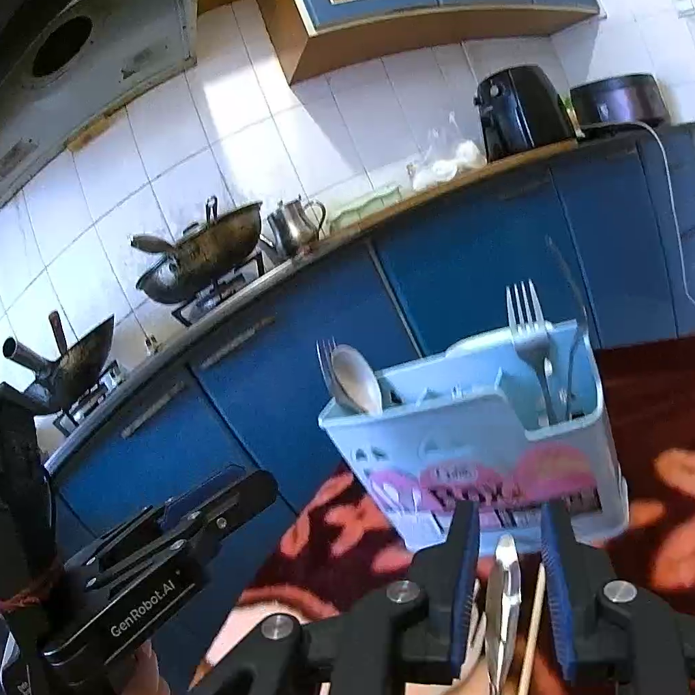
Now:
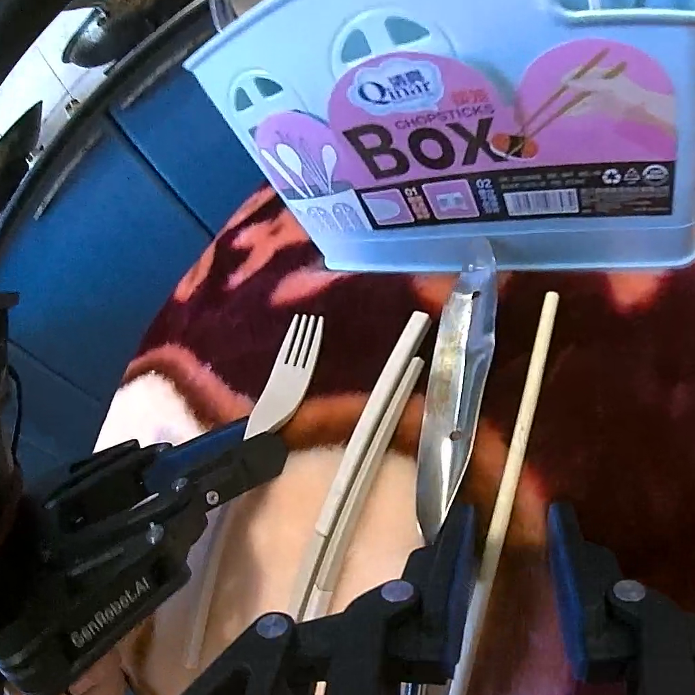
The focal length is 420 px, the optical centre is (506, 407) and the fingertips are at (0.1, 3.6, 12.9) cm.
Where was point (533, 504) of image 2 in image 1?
[543, 668]
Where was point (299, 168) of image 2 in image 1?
[397, 497]
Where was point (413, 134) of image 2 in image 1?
[464, 491]
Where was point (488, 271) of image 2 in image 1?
[510, 555]
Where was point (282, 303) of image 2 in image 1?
[382, 572]
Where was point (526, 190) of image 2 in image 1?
[524, 511]
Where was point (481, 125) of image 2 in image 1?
[497, 487]
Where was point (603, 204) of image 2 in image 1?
[565, 512]
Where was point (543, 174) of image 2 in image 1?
[531, 504]
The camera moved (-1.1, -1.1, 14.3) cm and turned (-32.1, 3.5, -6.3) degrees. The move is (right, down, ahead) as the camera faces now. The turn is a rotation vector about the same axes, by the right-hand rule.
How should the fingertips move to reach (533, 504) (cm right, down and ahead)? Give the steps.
Same point in image 1: (543, 668)
Lens distortion: too large to triangulate
Depth ≈ 12.1 cm
Right of the camera = (x − centre x) × depth / focal length = (533 − 506) × 12.1 / 420 = 0.8 cm
Down from the camera = (y − centre y) × depth / focal length = (504 − 407) × 12.1 / 420 = 2.8 cm
From the fingertips = (right, down, depth) − fingertips = (0.8, 2.8, 12.1) − (0.1, 3.6, 12.9) = (0.7, -0.8, -0.8) cm
If I closed now, would that point be between the fingertips? yes
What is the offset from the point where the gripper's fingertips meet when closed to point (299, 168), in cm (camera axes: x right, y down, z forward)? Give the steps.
Same point in image 1: (397, 497)
Lens distortion: too large to triangulate
Depth ≈ 13.6 cm
Right of the camera ≈ -8.5 cm
Down from the camera ≈ -9.8 cm
From the fingertips = (right, down, depth) − fingertips = (-8.5, -9.8, 13.6) − (0.1, 3.6, 12.9) = (-8.6, -13.4, 0.7) cm
If I closed now, would that point be between the fingertips? no
